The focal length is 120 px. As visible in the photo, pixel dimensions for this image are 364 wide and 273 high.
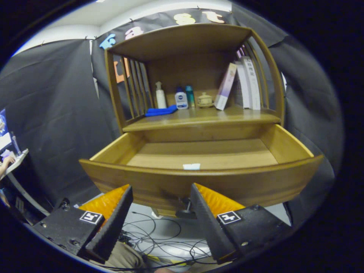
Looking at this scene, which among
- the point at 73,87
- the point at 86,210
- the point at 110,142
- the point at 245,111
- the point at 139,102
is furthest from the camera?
the point at 110,142

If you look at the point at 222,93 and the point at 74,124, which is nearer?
the point at 222,93

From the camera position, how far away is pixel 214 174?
14.3cm

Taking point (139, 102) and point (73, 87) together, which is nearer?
point (139, 102)

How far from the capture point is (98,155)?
264 mm

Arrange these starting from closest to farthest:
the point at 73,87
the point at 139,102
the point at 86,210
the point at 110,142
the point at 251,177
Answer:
the point at 86,210 → the point at 251,177 → the point at 139,102 → the point at 73,87 → the point at 110,142

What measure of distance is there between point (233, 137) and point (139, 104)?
0.449 m

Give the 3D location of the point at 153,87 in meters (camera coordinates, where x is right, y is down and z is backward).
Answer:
(-0.157, -0.324, -0.644)

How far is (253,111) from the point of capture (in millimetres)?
390

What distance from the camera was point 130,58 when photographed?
42.7 centimetres

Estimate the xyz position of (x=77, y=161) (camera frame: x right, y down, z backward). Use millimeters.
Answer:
(-963, 270, -804)

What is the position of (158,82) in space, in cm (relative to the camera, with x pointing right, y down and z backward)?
(-11.8, -34.5, -60.1)

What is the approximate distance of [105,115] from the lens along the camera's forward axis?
108.8 cm

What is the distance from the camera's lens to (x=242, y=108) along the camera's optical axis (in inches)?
18.83

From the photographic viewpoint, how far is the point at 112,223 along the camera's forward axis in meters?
0.056

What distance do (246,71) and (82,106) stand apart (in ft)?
4.268

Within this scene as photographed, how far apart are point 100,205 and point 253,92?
0.557 meters

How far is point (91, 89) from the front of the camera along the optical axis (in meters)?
0.907

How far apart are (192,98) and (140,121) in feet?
1.040

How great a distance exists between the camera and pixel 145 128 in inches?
14.70

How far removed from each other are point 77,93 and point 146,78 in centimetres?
81.6

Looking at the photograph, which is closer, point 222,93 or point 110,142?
point 222,93

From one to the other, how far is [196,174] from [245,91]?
0.461 m
